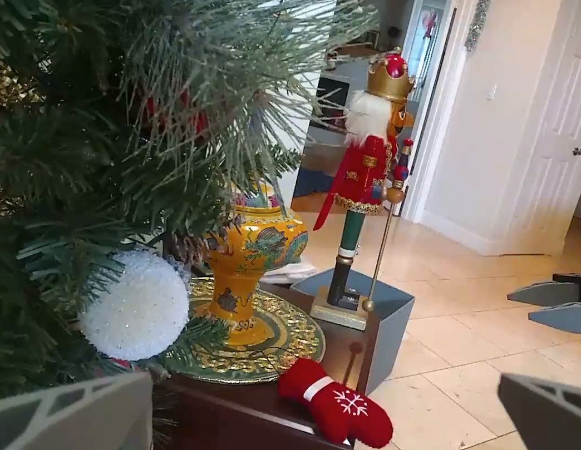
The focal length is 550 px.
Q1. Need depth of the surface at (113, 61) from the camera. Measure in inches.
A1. 10.1 inches, roughly.

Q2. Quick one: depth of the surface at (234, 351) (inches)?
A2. Roughly 24.5 inches from the viewpoint.

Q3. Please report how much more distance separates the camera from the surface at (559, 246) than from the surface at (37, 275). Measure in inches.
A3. Looks like 163.1 inches.

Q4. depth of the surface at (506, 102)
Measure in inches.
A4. The depth is 147.2 inches.

